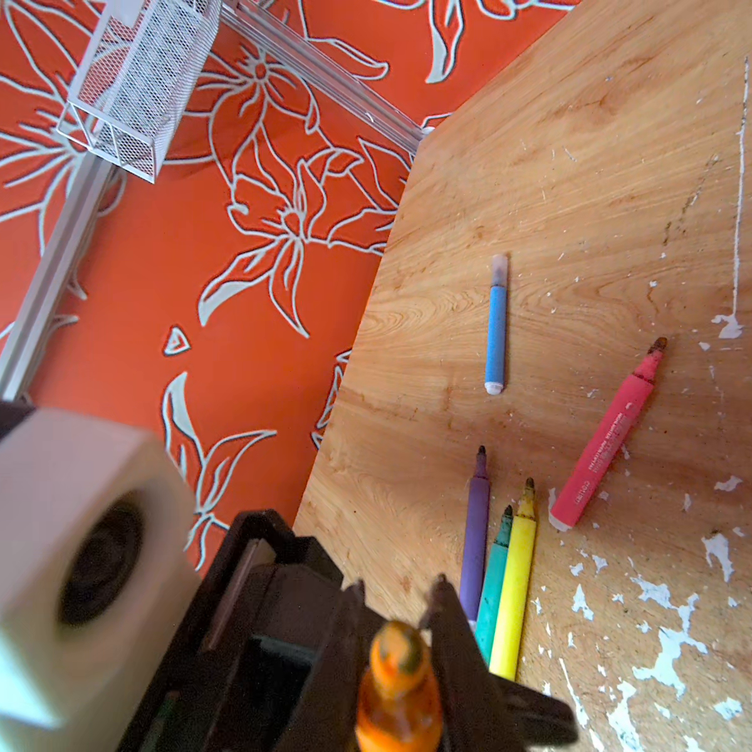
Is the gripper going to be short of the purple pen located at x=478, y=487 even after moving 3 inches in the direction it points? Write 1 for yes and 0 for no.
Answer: 1
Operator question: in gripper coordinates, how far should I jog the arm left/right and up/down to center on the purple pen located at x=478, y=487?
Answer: 2.6 inches right; 5.6 inches down
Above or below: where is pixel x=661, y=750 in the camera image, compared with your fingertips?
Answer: Below
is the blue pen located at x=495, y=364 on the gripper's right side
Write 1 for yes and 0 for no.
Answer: 1
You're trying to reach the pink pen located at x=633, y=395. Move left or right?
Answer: Right
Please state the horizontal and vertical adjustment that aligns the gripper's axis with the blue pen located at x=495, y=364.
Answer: 3.4 inches right; 3.0 inches down
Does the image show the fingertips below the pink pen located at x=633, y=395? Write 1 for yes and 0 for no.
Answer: 1
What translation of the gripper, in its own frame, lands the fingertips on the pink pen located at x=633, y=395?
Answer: 5.4 inches right; 1.5 inches down; 5.8 inches forward
